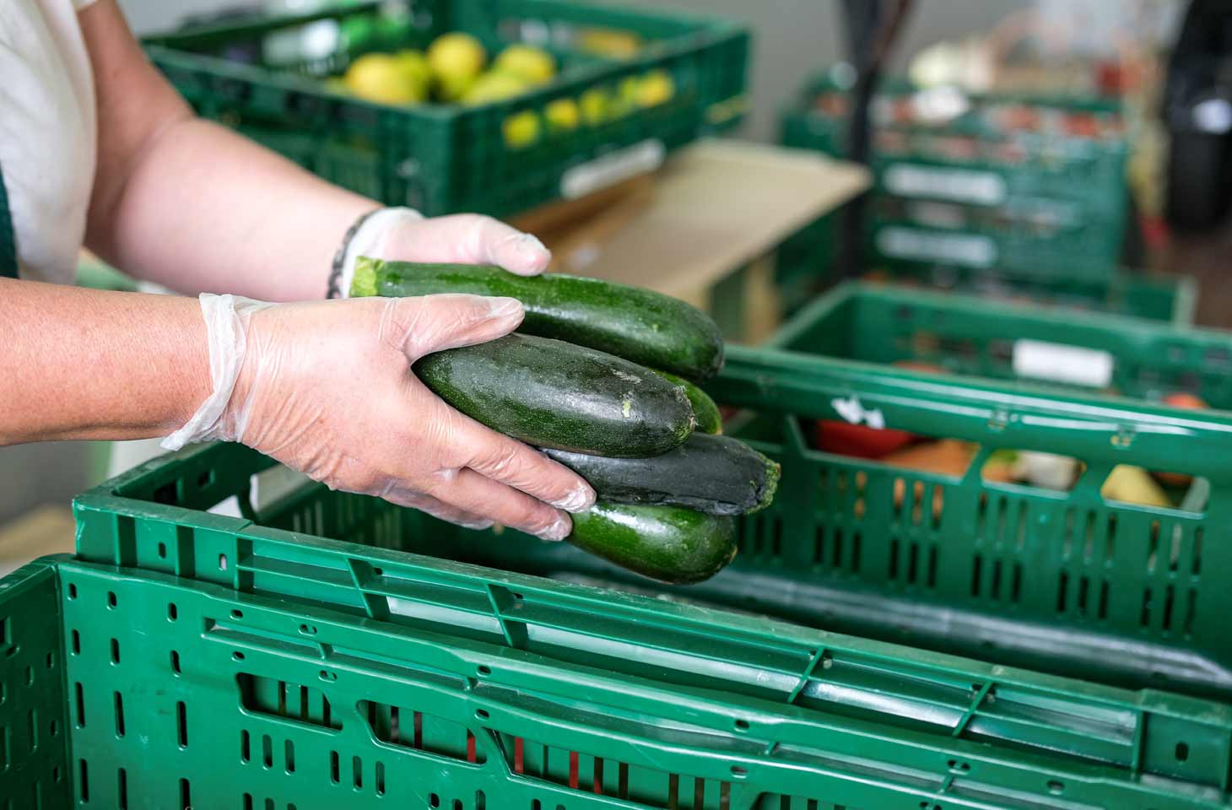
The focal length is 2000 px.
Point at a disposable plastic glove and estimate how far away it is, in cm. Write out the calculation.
Position in the image: (375, 405)
Endpoints: (208, 332), (592, 498)
Size in pixels = sqrt((592 - 208)^2 + (498 - 332)^2) = 418 px
Real size: about 19.7 cm
Depth = focal length * real size / size in pixels = 2000 * 19.7 / 418 = 94.3 cm
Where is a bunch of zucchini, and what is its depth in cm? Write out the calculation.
Position in the image: (602, 409)
Endpoints: (362, 257), (732, 520)
Size in pixels = sqrt((732 - 362)^2 + (520 - 257)^2) = 454 px
Real size: about 22.3 cm
Depth = focal length * real size / size in pixels = 2000 * 22.3 / 454 = 98.2 cm
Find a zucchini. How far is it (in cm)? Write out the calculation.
Position in the image: (570, 311)
Endpoints: (355, 263), (721, 345)
Size in pixels = sqrt((721 - 355)^2 + (345 - 263)^2) = 375 px
Real size: about 19.1 cm
Depth = focal length * real size / size in pixels = 2000 * 19.1 / 375 = 101.9 cm
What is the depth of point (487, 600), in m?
0.911
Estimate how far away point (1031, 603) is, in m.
1.121
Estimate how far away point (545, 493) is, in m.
0.978
